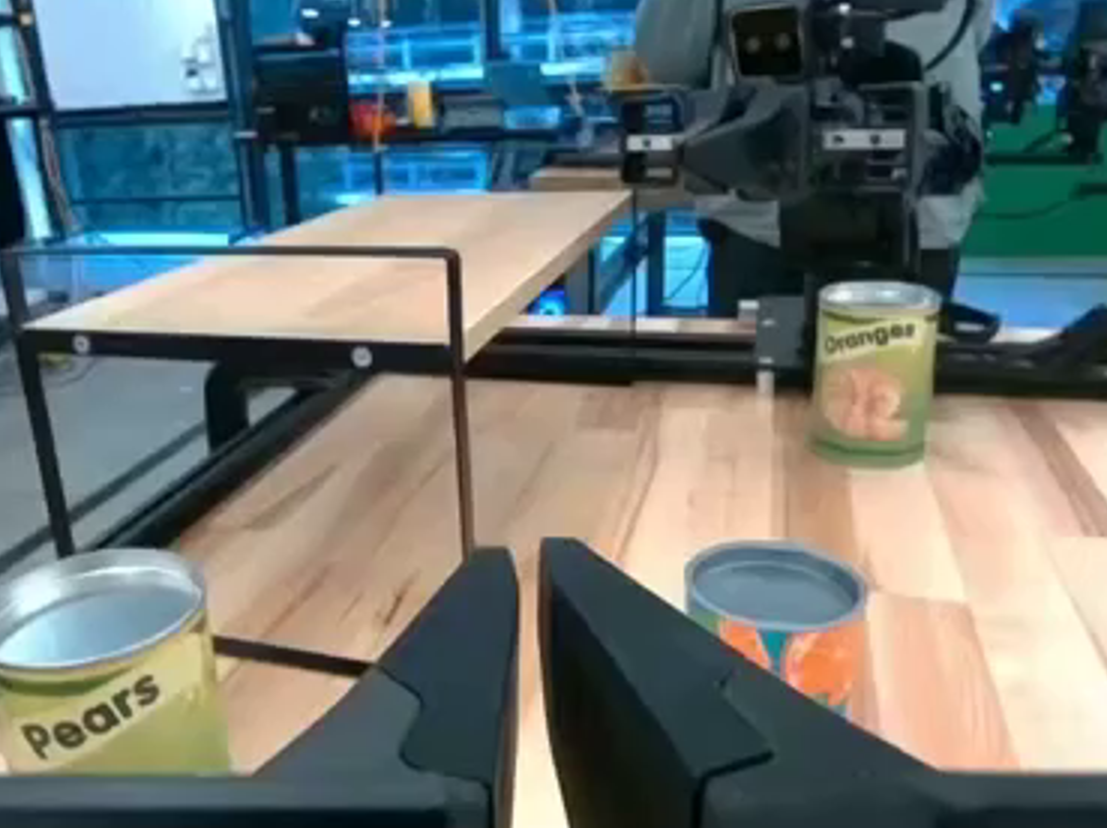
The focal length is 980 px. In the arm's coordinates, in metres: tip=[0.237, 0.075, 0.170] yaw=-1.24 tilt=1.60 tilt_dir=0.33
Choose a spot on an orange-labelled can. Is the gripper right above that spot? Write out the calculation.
Orange-labelled can: pixel (775, 613)
Going straight down, the gripper lands: below the image
Error right in the image ≈ 0.106 m
Error up in the image ≈ 0.206 m
Image right, in the arm's axes = (cos(yaw), sin(yaw)) = (cos(-1.24), sin(-1.24)) = (0.325, -0.946)
Image up, in the arm's axes = (-sin(yaw), cos(yaw)) = (0.946, 0.325)
Move = error right · image right + error up · image up = 0.106 · (0.325, -0.946) + 0.206 · (0.946, 0.325) = (0.229, -0.033) m
Goal = tip + move = (0.237, 0.075) + (0.229, -0.033) = (0.466, 0.042) m
Length of the move = √(0.229² + (-0.033)²) = 0.231 m
Lined up (within 0.02 m)? 0.231 ≥ 0.02, so no
